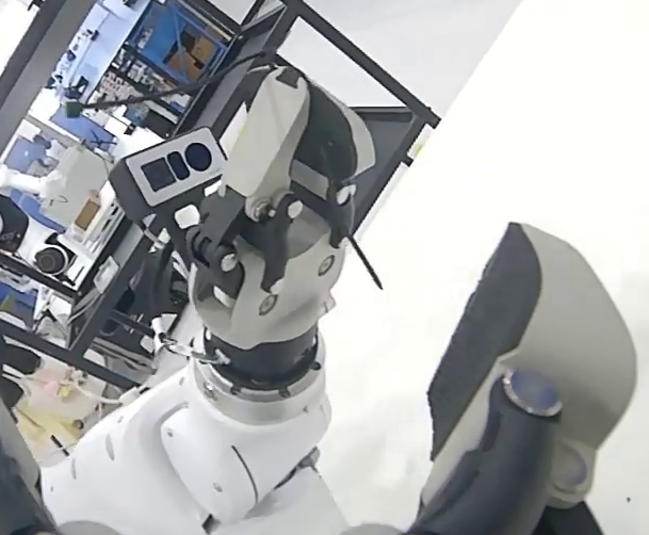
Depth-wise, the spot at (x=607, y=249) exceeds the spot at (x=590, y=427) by 30.4 cm.
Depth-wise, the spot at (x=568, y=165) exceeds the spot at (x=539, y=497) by 37.1 cm.
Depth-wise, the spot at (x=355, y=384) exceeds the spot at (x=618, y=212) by 13.2 cm.
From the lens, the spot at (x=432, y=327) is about 48.2 cm away.
